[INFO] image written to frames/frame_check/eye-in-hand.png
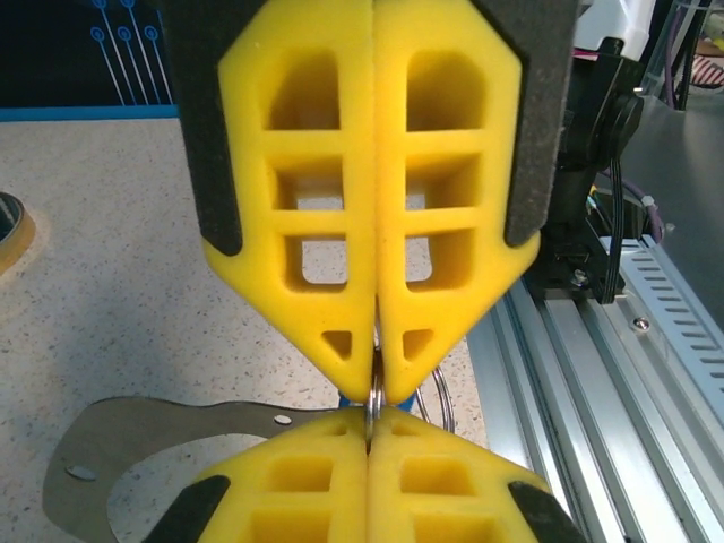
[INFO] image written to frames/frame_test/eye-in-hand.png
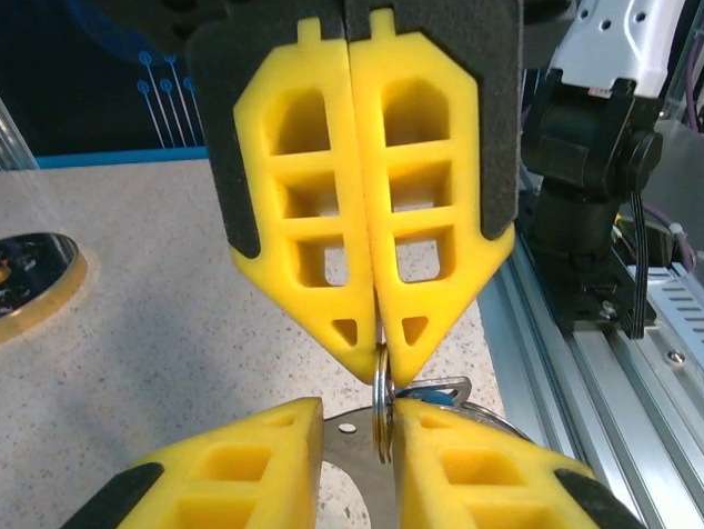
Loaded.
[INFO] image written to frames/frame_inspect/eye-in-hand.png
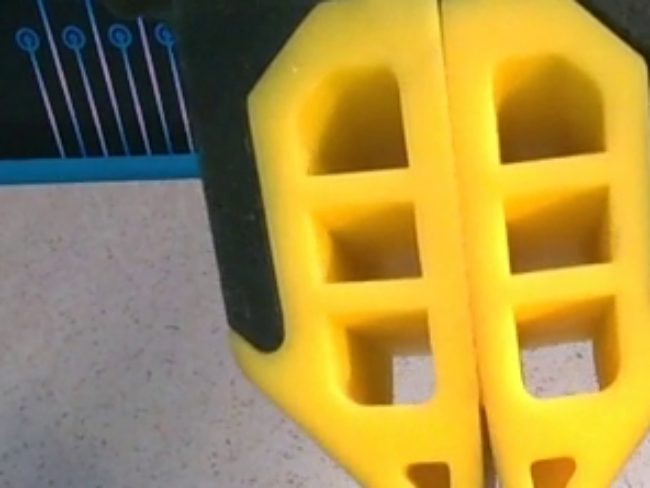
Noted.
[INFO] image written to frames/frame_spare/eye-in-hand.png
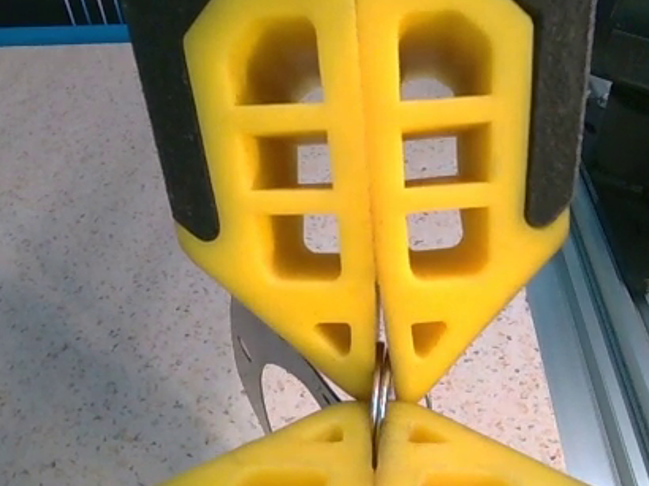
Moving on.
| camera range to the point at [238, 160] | 3.0 inches |
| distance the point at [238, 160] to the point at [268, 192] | 0.2 inches |
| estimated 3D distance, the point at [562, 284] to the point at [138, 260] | 9.9 inches |
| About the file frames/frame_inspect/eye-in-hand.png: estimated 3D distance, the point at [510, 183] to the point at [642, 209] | 0.5 inches |
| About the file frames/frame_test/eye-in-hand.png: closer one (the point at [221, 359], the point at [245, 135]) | The point at [245, 135] |
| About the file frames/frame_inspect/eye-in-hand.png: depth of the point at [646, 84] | 3.1 inches |
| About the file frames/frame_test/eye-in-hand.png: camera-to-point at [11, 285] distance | 15.5 inches |
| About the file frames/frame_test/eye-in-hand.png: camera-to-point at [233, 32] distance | 2.6 inches |
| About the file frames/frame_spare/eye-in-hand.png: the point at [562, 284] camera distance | 13.4 inches |
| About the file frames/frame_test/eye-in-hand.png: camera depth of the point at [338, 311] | 3.1 inches |
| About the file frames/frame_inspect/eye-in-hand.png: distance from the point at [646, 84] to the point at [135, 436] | 14.5 inches |
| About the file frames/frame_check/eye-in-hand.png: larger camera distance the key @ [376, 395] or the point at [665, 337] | The point at [665, 337] |
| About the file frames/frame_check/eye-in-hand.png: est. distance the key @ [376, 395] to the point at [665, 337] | 11.9 inches |
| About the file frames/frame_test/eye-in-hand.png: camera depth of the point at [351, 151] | 2.7 inches |
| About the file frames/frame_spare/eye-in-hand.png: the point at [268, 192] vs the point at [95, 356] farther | The point at [95, 356] |
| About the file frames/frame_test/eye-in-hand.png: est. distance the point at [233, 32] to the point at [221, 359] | 11.7 inches |
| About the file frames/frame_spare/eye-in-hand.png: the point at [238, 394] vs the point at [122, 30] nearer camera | The point at [238, 394] |
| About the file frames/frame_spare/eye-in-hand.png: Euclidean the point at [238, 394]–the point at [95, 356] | 3.2 inches |
